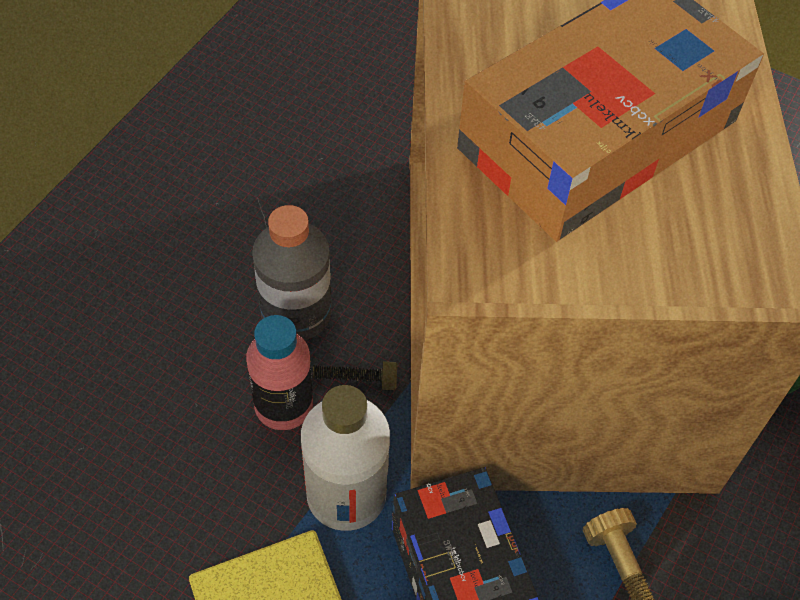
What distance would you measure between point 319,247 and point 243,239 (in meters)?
0.145

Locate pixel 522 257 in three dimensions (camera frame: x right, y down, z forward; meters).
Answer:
(0.074, -0.026, 0.676)

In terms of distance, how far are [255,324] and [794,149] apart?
0.539 m

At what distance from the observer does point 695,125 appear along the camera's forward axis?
2.288 feet

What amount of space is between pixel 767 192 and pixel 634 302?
12.7 cm

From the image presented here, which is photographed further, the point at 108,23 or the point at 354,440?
the point at 108,23

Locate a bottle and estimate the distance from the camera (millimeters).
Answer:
(345, 459), 751 millimeters

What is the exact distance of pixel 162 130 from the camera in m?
1.052

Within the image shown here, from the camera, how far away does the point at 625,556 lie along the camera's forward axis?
0.808 metres

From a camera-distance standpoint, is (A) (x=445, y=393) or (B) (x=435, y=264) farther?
(A) (x=445, y=393)

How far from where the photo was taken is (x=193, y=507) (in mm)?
848

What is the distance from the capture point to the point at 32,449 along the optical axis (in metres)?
0.870

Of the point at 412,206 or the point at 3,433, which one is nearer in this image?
the point at 3,433

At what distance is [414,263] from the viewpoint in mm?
965

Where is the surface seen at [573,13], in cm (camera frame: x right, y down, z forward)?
(12.3, -20.4, 79.3)

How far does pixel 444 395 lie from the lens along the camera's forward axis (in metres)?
0.733

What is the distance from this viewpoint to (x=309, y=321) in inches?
35.83

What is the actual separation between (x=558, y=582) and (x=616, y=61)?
0.382 meters
